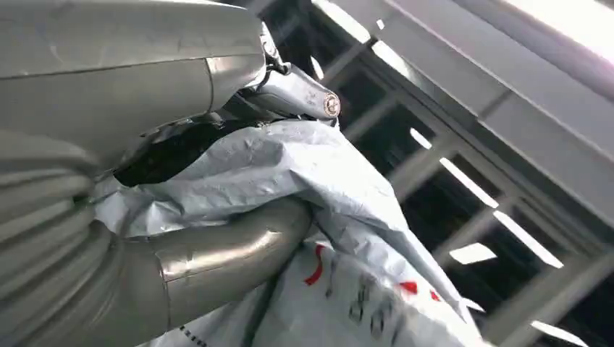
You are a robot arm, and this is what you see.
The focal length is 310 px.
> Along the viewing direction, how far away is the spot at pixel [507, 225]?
Around 8.1 ft
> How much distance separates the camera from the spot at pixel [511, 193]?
Around 8.1 ft
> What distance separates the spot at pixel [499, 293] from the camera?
Around 7.8 ft
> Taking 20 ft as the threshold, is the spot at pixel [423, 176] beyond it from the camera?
No
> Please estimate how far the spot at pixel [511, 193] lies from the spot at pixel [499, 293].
Around 2.6 ft
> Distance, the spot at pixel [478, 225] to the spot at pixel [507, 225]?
Around 0.7 ft
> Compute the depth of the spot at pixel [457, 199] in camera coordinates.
Around 8.6 ft
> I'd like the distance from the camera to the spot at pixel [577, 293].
Around 7.0 ft
